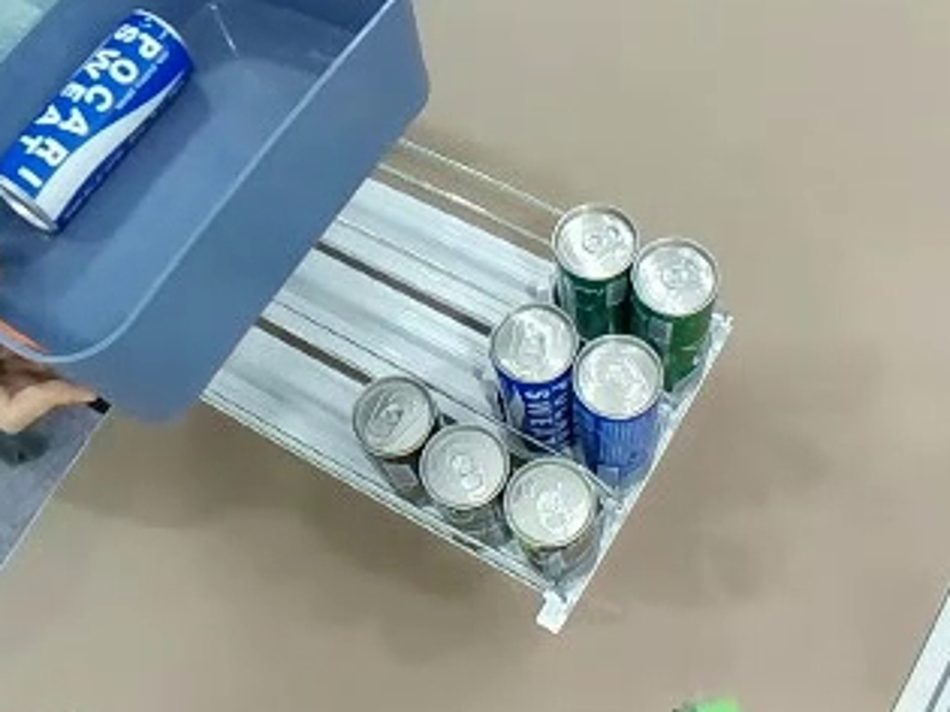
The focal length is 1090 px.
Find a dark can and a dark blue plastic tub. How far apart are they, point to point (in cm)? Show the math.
Dark can: pixel (532, 351), depth ~ 61.7 cm
Dark blue plastic tub: pixel (291, 7), depth ~ 66.4 cm
Difference in the image plane ~ 26.5 cm
Depth difference = 66.4 - 61.7 = 4.7 cm
Straight-line distance = sqrt(difference in the image plane**2 + depth difference**2) = sqrt(26.5**2 + 4.7**2) = 26.9 cm
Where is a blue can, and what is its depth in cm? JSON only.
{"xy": [49, 173], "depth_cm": 59.9}
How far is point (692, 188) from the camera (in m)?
0.793
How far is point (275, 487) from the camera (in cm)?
76.8
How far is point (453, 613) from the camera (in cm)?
71.3
